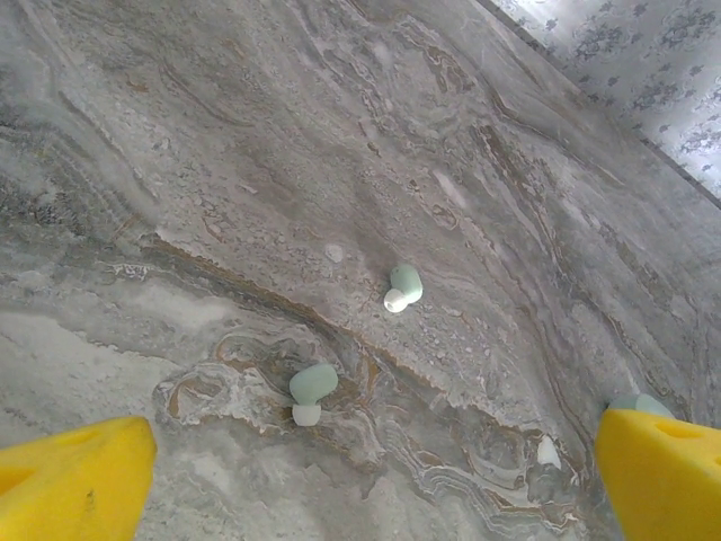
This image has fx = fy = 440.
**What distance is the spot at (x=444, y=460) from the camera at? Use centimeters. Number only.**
22.5

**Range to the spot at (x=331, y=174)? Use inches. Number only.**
9.9

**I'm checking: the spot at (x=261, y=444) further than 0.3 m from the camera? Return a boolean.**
false

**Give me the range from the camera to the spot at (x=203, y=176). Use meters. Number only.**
0.206

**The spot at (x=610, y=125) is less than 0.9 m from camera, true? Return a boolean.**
true

